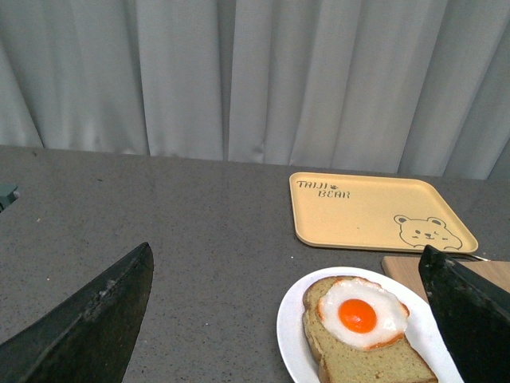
For the fingers to line up with the plate at pixel [295, 341], the hand should shift 3.5cm to the right.
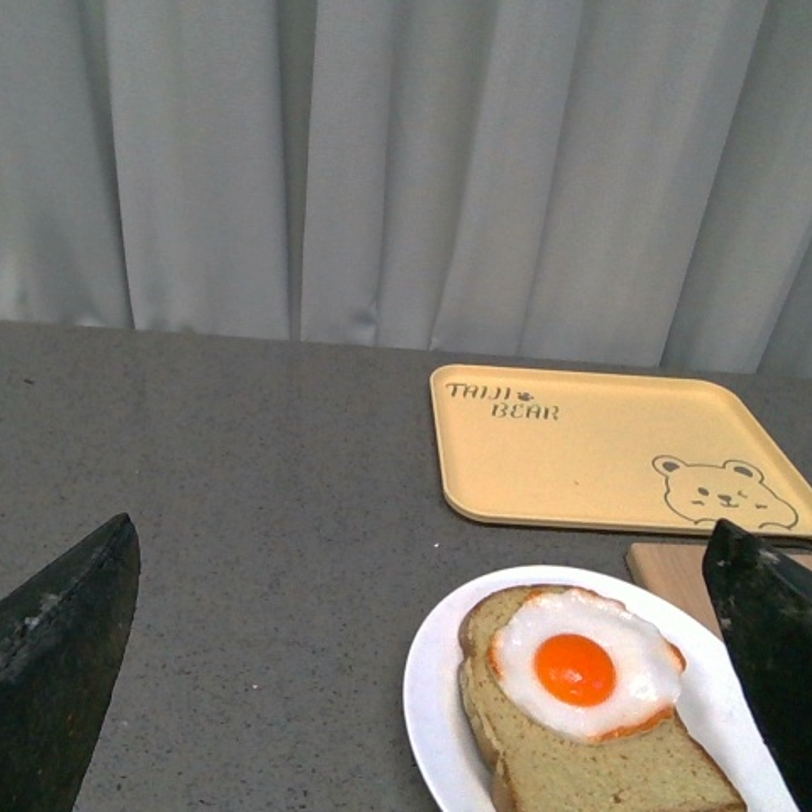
For the fingers to line up with the plate at pixel [450, 785], the hand should shift 3.6cm to the right.
